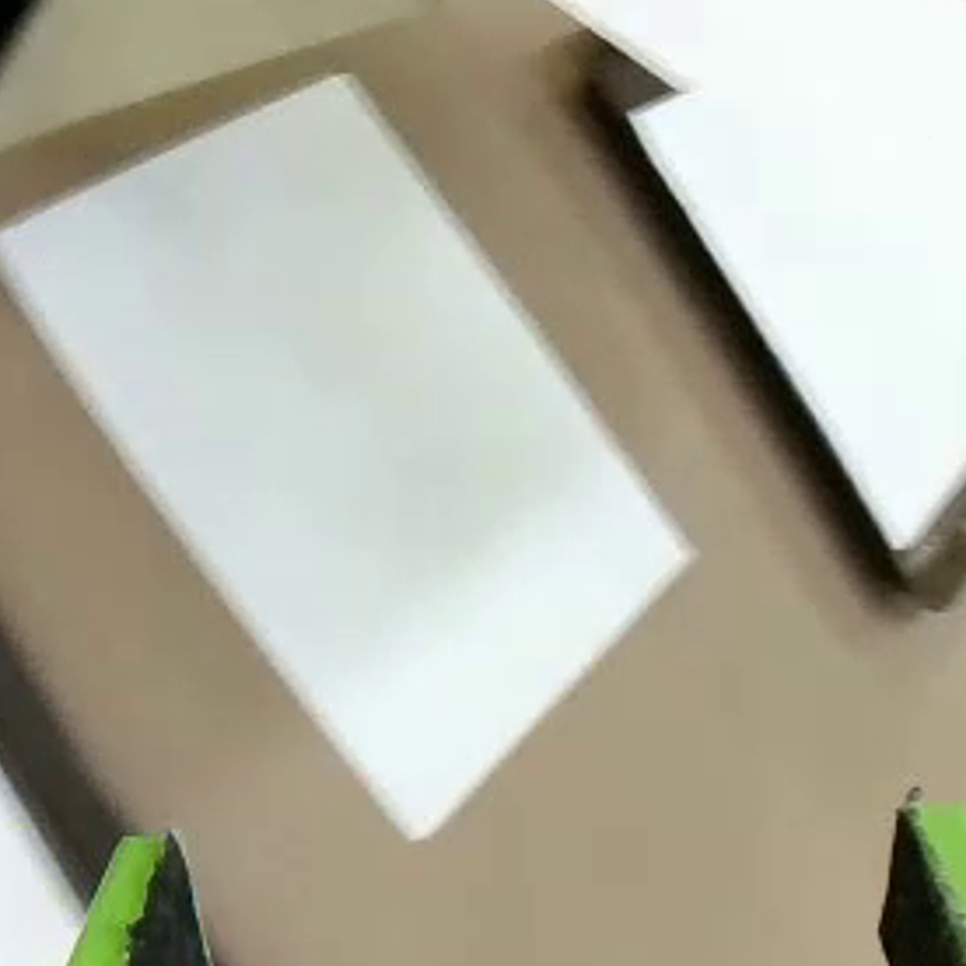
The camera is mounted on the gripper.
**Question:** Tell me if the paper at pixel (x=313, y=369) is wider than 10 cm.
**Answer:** yes

